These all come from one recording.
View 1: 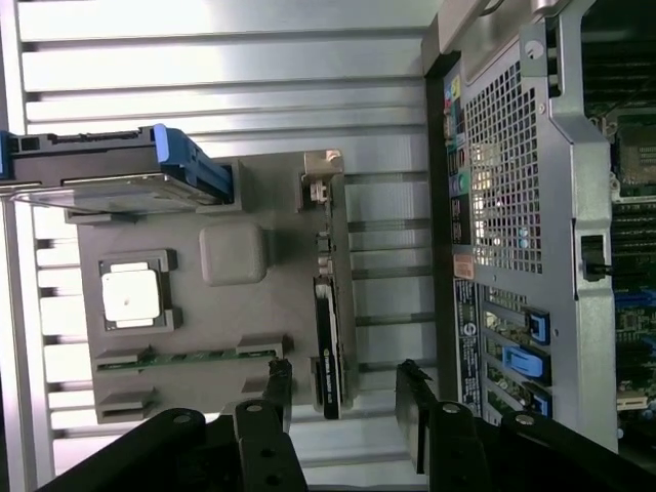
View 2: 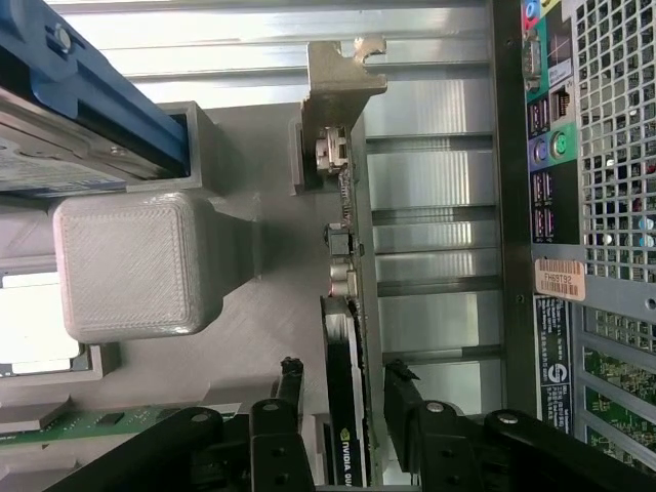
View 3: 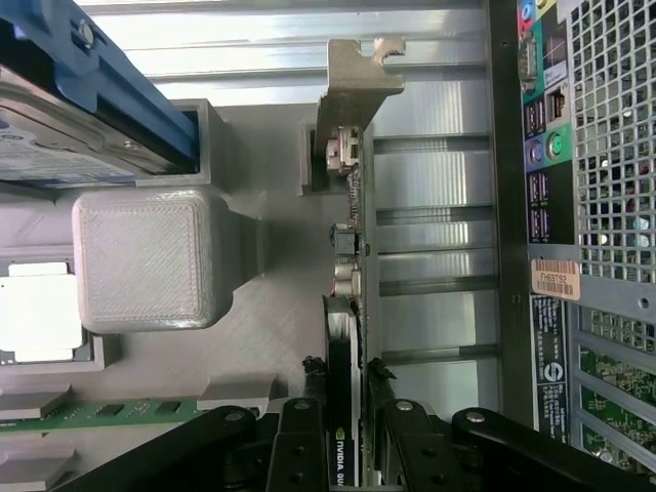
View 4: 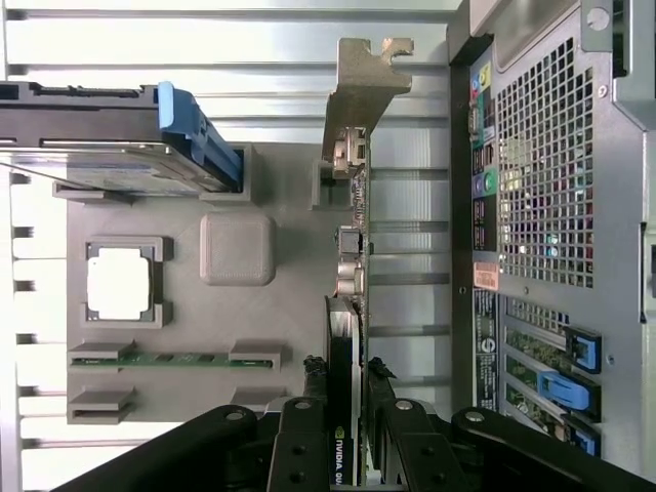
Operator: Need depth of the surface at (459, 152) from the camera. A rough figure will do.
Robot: 288 mm
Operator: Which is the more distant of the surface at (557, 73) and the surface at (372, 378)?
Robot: The surface at (557, 73)
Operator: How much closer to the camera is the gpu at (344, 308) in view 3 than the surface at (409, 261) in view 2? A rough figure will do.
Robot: 83 mm
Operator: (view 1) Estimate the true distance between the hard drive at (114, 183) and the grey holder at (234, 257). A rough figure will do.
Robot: 64 mm
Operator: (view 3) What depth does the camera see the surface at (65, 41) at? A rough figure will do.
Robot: 81 mm
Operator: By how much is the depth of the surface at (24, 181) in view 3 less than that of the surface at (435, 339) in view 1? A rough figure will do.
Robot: 157 mm
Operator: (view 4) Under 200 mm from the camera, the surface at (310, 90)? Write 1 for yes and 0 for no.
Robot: 0
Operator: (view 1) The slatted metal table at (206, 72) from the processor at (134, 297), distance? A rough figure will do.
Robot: 191 mm
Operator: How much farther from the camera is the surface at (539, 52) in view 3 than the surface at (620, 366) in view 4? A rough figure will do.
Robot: 38 mm
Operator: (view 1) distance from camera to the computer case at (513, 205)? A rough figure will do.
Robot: 223 mm
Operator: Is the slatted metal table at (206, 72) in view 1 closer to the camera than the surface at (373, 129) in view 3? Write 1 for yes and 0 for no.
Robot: 0
